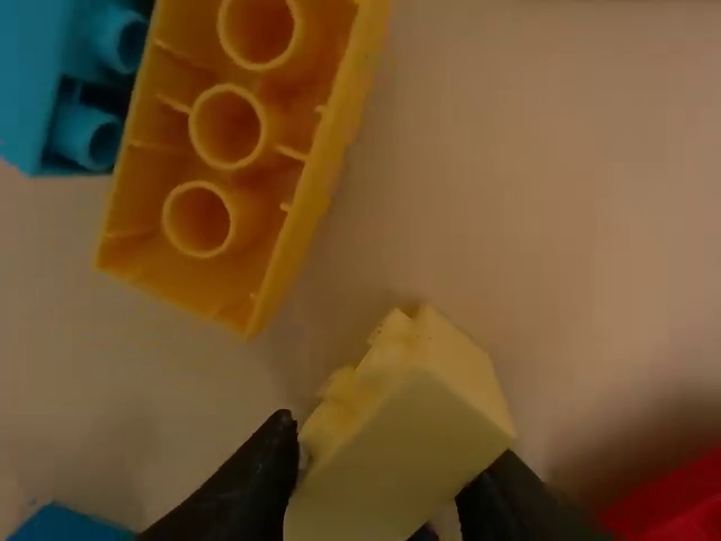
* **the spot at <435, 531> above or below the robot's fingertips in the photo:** Below.
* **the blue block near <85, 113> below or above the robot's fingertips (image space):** Above.
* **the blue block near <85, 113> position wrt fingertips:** 4.7 cm left / 6.5 cm up / 0.5 cm forward.
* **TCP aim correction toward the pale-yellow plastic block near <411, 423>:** 0.6 cm right / 2.3 cm up.
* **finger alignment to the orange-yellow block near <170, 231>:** 3.6 cm left / 4.6 cm up.
